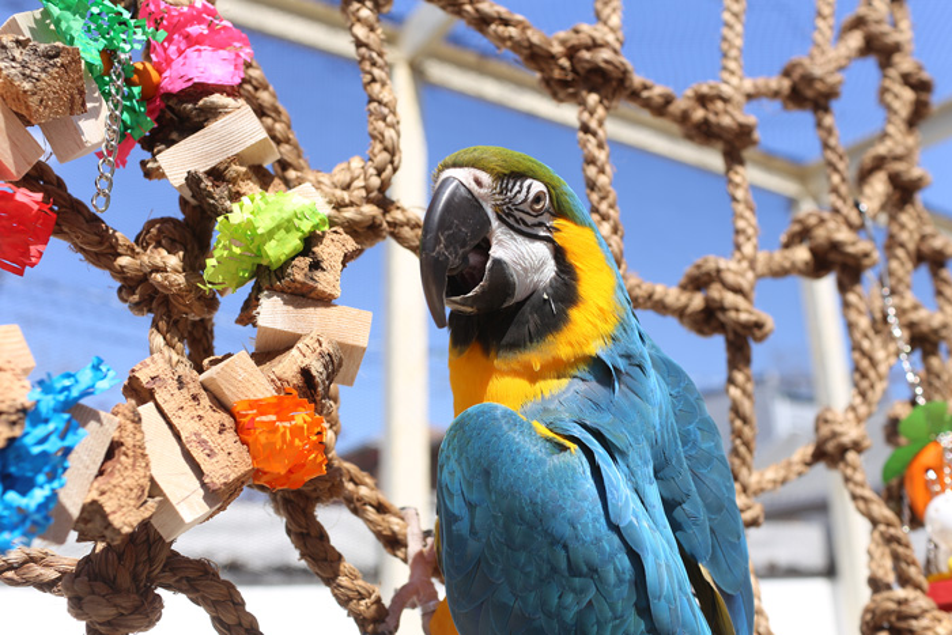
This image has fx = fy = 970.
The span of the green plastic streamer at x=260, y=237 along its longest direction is 8.1 cm.
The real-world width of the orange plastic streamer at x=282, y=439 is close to 5.6 cm.
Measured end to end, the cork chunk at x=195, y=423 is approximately 9.2 cm.
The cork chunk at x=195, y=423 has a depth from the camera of 55.5 cm.
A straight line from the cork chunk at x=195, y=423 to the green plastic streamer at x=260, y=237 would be 12.6 cm long.
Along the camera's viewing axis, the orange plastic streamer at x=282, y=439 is 56.3 cm out.
